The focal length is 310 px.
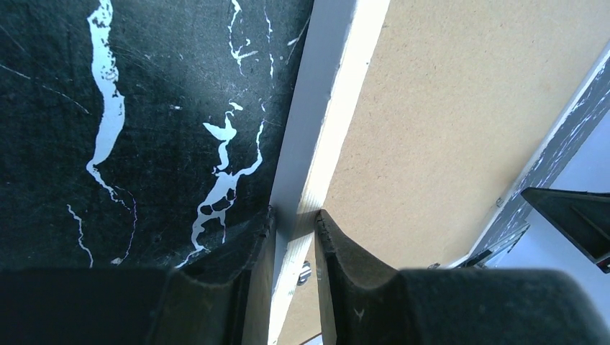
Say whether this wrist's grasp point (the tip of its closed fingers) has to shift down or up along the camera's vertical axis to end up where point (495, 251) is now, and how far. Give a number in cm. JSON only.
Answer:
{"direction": "down", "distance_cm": 14.3}

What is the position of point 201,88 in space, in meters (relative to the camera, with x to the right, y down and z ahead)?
(-0.032, -0.029, 0.101)

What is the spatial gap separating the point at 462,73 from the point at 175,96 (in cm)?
16.0

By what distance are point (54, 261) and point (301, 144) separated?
3.80 inches

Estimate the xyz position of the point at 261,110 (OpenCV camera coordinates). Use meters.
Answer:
(-0.015, -0.025, 0.119)

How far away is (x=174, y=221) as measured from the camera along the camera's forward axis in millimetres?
124

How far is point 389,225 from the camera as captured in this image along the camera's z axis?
0.24 metres

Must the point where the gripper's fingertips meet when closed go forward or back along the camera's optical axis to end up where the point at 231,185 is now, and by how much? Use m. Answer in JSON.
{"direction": "back", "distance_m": 0.018}

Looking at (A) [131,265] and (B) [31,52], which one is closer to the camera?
(B) [31,52]

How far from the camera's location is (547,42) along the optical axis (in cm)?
22.7

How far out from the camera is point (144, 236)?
120mm

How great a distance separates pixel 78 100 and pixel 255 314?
2.95 inches

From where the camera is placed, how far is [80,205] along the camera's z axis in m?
0.10

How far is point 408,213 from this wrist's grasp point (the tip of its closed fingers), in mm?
131

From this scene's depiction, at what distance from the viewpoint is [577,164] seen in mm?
623

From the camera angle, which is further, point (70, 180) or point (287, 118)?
point (287, 118)

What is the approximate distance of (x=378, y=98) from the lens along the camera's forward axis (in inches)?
5.78

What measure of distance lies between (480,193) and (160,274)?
36.5 centimetres

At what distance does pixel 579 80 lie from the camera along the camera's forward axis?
324mm

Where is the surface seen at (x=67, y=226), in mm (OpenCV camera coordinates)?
(-76, 16, 100)

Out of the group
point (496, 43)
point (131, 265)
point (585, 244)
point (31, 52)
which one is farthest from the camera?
point (585, 244)

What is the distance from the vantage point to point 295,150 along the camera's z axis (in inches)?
5.09

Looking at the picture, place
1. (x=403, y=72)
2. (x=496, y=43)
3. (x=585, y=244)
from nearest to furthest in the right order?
1. (x=403, y=72)
2. (x=496, y=43)
3. (x=585, y=244)

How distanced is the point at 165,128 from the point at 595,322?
4.18 inches

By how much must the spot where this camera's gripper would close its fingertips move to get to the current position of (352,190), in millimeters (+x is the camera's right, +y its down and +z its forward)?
(33, -9, 27)

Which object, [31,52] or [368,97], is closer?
[31,52]

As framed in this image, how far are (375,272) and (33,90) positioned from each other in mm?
95
